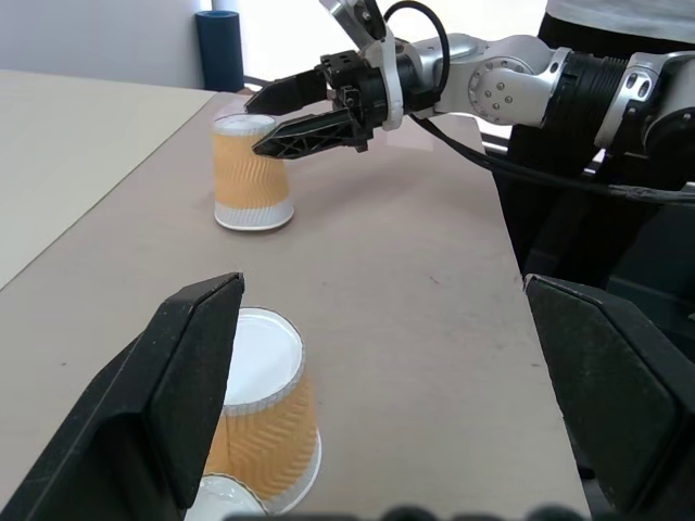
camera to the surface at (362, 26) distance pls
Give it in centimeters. Around 31.6 cm
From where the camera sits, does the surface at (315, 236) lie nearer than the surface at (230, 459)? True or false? False
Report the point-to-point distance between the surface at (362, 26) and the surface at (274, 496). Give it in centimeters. Around 31.3 cm
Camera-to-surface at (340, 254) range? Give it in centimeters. Around 37.0 cm
